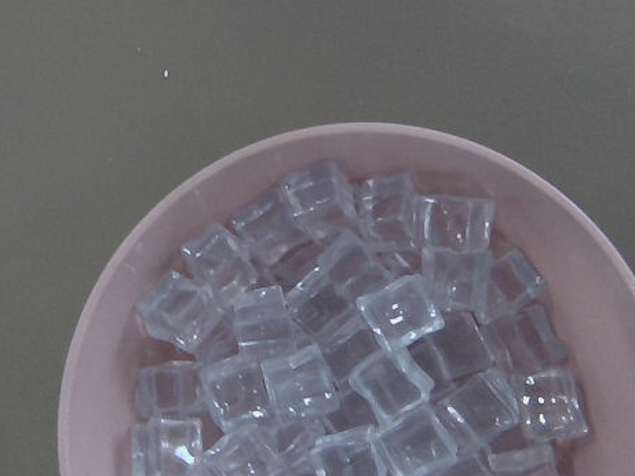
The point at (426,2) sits 32.3 cm from the camera.
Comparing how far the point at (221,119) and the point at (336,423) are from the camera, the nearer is the point at (336,423).
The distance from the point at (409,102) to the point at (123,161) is 14.5 cm.
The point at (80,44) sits 32.1 cm from the camera.
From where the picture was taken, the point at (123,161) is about 31.4 cm away.
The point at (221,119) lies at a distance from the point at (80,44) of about 8.3 cm.
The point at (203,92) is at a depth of 31.8 cm.
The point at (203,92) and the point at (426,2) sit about 12.1 cm from each other.
